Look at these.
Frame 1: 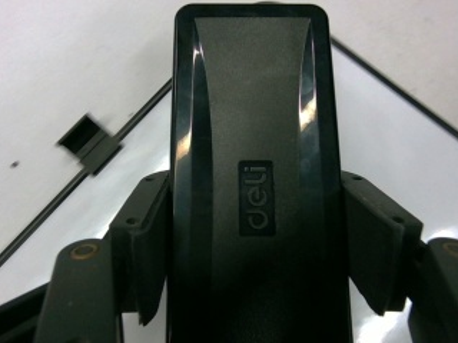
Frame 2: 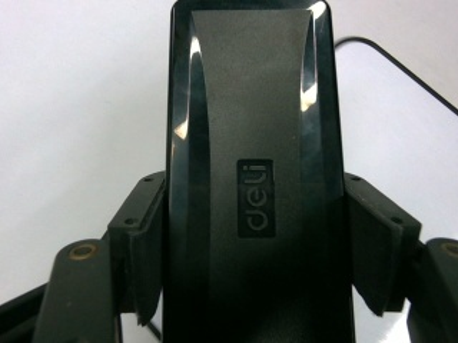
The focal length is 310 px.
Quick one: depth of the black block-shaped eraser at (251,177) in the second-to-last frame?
0.081 m.

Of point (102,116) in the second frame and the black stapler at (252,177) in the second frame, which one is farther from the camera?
Point (102,116) in the second frame.

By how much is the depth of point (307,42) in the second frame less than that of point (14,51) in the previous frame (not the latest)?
0.047 m.

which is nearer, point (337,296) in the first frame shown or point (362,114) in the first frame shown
Point (337,296) in the first frame shown.

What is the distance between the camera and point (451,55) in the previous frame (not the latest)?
0.136 m.

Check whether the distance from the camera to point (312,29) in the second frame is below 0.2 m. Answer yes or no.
Yes.

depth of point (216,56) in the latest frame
0.084 m.

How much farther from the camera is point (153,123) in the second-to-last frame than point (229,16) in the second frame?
0.037 m.

